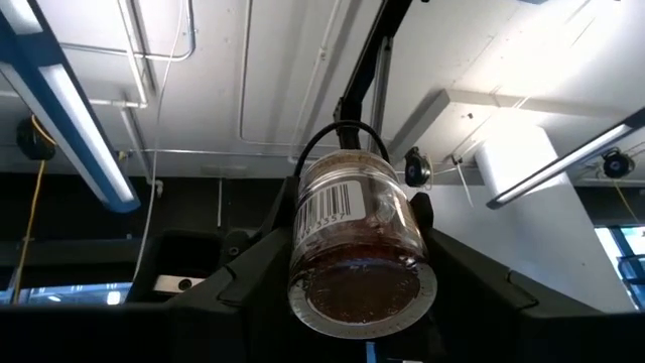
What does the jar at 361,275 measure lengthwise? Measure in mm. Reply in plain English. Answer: 62 millimetres end to end.
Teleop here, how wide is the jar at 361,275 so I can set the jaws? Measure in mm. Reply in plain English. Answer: Somewhere near 36 millimetres.
